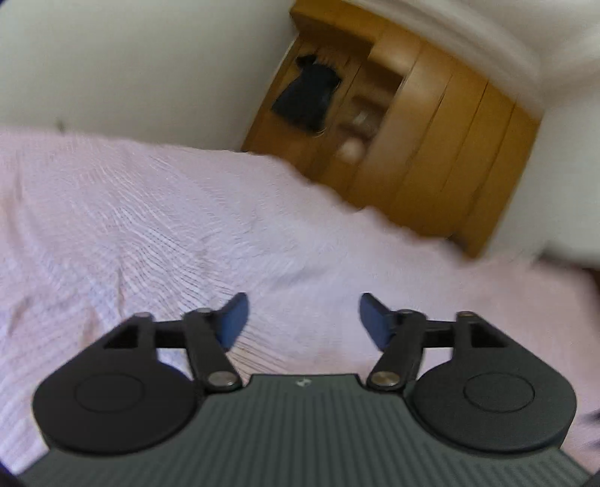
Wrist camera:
how far between the wooden wardrobe at (431, 150) and the white wall at (131, 56) -> 3.17 m.
I'd like the distance from the camera to the white wall at (131, 56). -> 1.35 m.
does the dark garment at (308, 94) sit further than 1.6 m away from the lens
(Y/N) -> Y.
The surface at (423, 139) and the dark garment at (308, 94): distance? -> 1.70 m.
Estimate the camera's range to the wooden wardrobe at (431, 150). -> 2.97 m.
How long would a straight line from the surface at (89, 85) to the surface at (356, 29) be? -> 3.18 m.
If I'm looking through this camera, how far away is the surface at (89, 85)? -> 1.19 m.
How much distance separates the camera from the surface at (423, 139)? -> 2.96 m.
